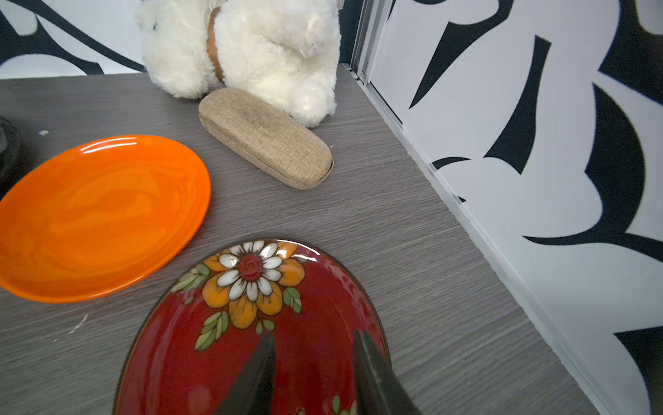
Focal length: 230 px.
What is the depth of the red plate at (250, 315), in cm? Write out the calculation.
Actual span: about 15.2 cm
Opposite edges: (143, 326), (381, 326)
Span in pixels = 381 - 143 = 238 px
Distance from the camera = focal length * actual span / span in pixels = 230 * 15.2 / 238 = 14.7 cm
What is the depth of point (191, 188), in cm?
21.2
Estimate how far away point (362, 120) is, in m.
0.335
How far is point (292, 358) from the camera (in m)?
0.152
